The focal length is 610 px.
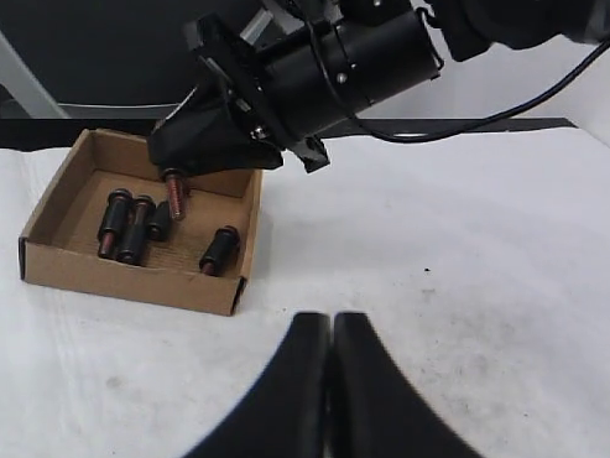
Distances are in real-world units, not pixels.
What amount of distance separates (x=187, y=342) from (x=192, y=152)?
0.133m

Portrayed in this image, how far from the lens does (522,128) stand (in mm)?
873

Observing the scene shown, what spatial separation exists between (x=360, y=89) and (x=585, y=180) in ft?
1.753

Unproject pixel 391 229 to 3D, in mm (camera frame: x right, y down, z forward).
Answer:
(84, 1, 591)

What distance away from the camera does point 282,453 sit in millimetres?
72

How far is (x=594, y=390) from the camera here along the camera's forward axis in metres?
0.483

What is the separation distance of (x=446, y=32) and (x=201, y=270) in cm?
25.1

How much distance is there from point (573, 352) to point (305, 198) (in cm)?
27.3

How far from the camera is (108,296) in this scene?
440 millimetres

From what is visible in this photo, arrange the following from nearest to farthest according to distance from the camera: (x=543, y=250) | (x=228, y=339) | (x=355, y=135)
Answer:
(x=228, y=339), (x=543, y=250), (x=355, y=135)

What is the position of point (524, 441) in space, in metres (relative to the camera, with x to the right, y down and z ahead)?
(0.151, 0.146, 0.429)

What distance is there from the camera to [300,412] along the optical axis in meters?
0.082

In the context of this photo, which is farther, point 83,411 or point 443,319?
point 443,319

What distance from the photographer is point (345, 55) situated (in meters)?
0.349

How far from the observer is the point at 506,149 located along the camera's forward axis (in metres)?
0.799

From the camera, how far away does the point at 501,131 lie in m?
0.843

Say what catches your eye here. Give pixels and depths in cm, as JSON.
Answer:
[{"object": "box", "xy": [126, 287], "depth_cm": 43.4}]

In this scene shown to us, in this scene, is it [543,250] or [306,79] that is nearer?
[306,79]
